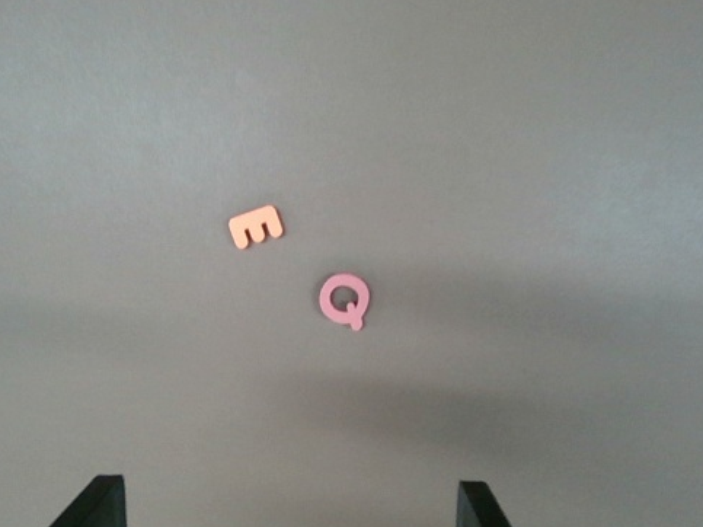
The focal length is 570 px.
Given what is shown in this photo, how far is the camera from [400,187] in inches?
14.52

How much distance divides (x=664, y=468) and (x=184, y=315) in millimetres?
352

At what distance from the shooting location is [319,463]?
1.267 ft

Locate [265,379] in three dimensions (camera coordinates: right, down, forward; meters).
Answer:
(-0.059, 0.079, 0.378)

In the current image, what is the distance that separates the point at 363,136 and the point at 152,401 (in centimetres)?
22.7

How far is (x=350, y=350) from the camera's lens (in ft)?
1.242

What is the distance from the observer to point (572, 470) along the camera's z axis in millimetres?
395

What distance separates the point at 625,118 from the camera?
371 mm

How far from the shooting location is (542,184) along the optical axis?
37.3 cm

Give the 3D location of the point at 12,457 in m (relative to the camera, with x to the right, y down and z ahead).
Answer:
(-0.238, 0.136, 0.376)

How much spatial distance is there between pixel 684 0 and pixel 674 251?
155 millimetres

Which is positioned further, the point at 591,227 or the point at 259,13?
the point at 591,227

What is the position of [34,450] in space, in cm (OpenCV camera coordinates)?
(-22.2, 13.1, 37.6)

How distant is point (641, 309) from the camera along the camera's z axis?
0.385 m

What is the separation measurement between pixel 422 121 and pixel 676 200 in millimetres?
174

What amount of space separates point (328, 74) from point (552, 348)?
0.233 metres

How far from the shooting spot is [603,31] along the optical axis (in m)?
0.365

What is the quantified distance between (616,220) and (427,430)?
0.188 metres

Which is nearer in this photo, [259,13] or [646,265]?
[259,13]

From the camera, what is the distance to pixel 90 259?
0.365 meters
